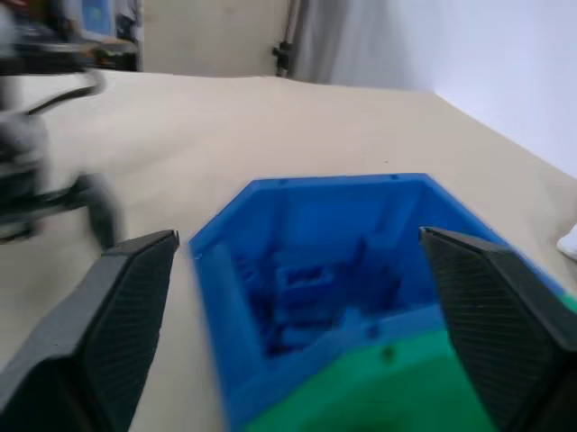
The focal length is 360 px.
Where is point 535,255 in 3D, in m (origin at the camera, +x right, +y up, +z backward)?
(0.238, -0.038, -0.333)

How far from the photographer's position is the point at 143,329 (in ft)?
0.247

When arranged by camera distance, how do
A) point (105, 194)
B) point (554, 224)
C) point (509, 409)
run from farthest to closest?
point (554, 224) → point (105, 194) → point (509, 409)

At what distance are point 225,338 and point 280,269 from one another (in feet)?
0.253

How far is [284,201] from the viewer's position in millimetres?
218

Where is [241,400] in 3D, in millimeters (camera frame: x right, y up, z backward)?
(-17, -75, -143)

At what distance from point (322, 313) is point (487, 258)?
16.3 centimetres

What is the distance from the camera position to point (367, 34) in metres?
0.937

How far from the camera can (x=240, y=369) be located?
15.5 centimetres

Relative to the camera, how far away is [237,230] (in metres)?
0.216

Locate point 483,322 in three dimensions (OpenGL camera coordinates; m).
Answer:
(0.040, -0.022, -0.071)

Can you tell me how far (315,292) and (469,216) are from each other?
10.9 centimetres

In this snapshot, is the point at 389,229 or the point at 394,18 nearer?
the point at 389,229

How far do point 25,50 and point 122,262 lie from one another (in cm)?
16.1

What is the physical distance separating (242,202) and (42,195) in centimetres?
11.5

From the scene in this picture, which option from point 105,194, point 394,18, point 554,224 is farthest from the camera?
point 394,18

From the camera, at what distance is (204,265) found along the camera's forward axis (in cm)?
20.8

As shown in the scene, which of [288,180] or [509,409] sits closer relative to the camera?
[509,409]

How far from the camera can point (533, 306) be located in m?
0.061

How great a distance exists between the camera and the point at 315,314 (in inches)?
8.81

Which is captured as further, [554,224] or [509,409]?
[554,224]

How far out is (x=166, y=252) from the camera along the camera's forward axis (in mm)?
91

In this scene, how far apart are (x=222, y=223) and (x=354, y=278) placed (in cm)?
10.9
